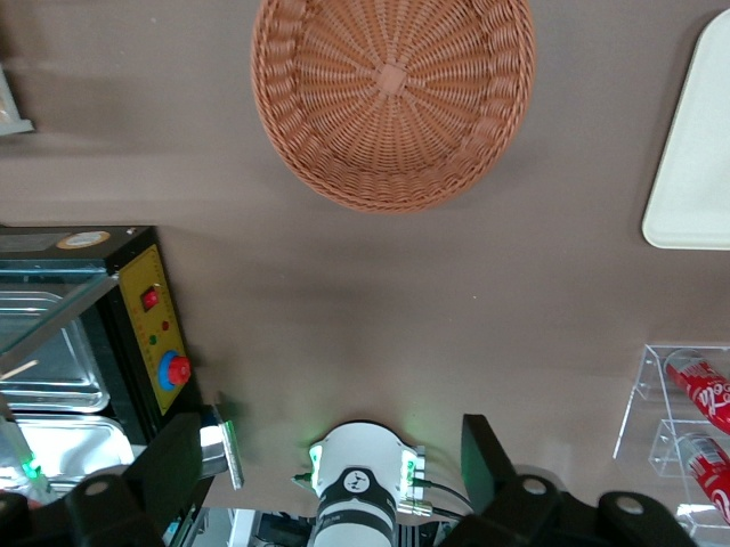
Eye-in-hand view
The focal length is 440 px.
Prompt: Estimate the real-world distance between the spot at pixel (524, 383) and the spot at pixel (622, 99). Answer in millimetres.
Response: 414

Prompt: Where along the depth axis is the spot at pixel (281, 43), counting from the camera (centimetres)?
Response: 47.5

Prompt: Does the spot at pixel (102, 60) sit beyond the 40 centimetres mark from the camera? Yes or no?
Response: Yes.

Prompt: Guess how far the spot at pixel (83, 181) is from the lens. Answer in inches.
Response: 23.5

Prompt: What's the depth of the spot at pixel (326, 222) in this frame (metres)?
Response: 0.595

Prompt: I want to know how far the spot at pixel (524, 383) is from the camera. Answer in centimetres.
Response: 68.7

